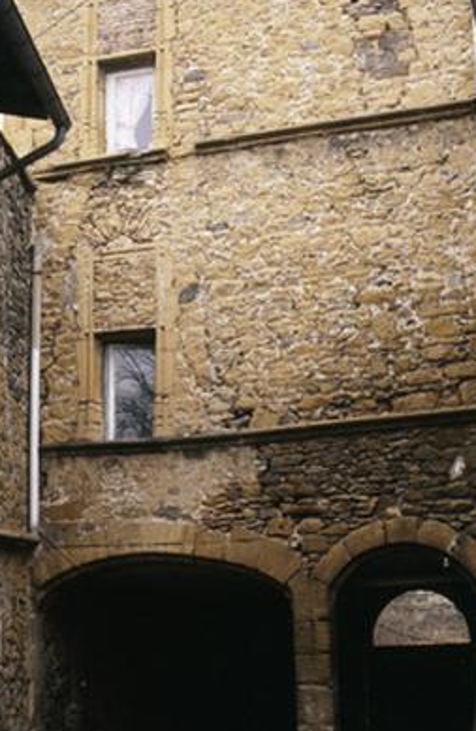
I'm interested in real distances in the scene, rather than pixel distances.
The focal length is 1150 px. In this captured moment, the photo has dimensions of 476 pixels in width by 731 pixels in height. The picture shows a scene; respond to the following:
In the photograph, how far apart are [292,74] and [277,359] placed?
2.60 metres

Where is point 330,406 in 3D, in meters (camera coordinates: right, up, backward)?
(0.75, -0.34, -9.38)

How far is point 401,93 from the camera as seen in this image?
9.87 meters

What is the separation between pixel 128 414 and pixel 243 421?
1132mm

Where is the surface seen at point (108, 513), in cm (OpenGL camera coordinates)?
(-109, -124, -953)

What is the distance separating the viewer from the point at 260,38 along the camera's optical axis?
1034cm

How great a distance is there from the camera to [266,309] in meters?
9.70

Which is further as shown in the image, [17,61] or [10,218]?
[10,218]

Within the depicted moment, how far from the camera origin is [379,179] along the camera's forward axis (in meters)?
9.72

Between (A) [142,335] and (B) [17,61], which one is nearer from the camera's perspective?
(B) [17,61]

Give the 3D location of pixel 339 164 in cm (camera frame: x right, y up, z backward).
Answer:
(87, 172, -984)

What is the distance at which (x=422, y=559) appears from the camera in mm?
10058

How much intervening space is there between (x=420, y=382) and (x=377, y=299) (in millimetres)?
789

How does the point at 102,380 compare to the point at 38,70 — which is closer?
the point at 38,70

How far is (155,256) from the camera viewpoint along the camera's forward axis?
10.1m

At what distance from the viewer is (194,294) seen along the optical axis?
32.4 feet

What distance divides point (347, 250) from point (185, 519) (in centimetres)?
262

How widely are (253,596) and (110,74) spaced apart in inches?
214

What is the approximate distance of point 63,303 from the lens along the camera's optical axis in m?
10.1

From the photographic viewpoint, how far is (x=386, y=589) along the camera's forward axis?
11.9 metres

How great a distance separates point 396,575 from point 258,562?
2.06 meters
